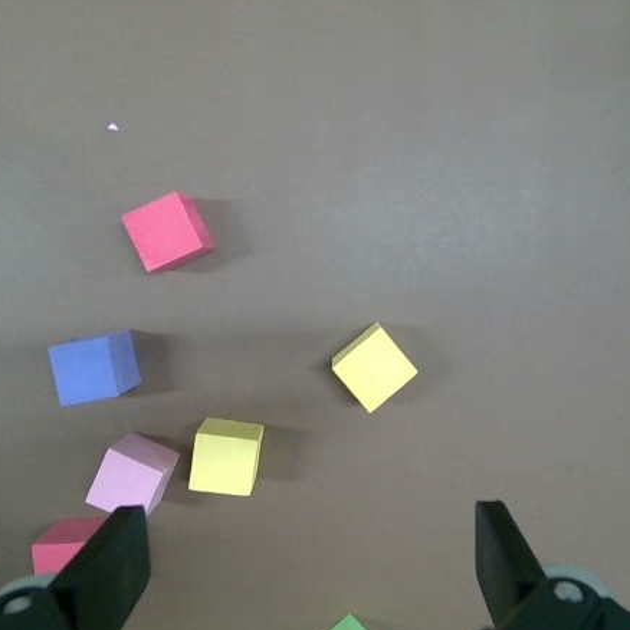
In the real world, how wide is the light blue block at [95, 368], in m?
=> 0.079
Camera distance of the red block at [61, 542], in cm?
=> 55.7
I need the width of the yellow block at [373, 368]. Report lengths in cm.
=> 6.3
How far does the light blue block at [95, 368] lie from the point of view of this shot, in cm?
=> 53.6
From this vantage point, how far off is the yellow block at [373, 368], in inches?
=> 21.8
